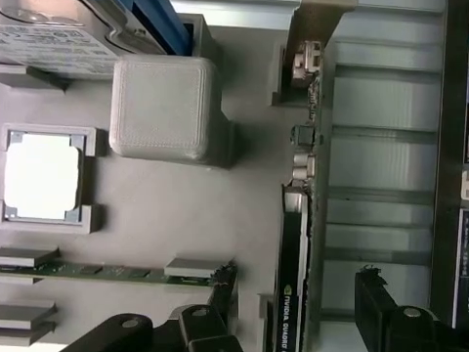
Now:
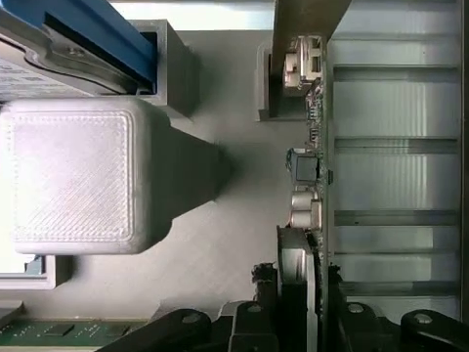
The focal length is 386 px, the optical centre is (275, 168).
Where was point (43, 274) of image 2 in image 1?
[79, 222]
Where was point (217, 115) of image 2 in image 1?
[235, 98]
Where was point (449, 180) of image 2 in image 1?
[428, 166]
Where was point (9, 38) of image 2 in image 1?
[103, 17]
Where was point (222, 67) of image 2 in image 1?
[242, 59]
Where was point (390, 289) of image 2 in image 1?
[372, 256]
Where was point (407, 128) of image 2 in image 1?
[395, 120]
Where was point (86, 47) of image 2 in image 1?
[149, 29]
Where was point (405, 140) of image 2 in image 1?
[393, 130]
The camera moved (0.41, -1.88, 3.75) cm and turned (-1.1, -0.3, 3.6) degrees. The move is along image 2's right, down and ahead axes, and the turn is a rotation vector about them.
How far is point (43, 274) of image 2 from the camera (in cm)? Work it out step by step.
Match in image 1: (79, 222)
Lens distortion: small
Corrected for the turn = (79, 222) rotated by (1.1, 0.3, -3.6) degrees = (86, 226)
Disparity in y = 226 − 274 = -48 px
Pixels from centre = 226 − 168 = 58 px
Depth = (focal length × move down − pixels from centre × move ahead) ÷ disparity = (386 × (-1.88) − 58 × 3.75) ÷ (-48) = (-725.68 − 217.5) ÷ (-48) = -943.18 ÷ (-48) = 19.6 cm
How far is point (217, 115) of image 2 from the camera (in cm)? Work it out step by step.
Match in image 1: (235, 98)
Lens distortion: small
Corrected for the turn = (235, 98) rotated by (1.1, 0.3, -3.6) degrees = (232, 93)
Disparity in y = 93 − 115 = -22 px
Pixels from centre = 93 − 168 = -75 px
Depth = (focal length × move down − pixels from centre × move ahead) ÷ disparity = (386 × (-1.88) − (-75) × 3.75) ÷ (-22) = (-725.68 − (-281.25)) ÷ (-22) = -444.43 ÷ (-22) = 20.2 cm
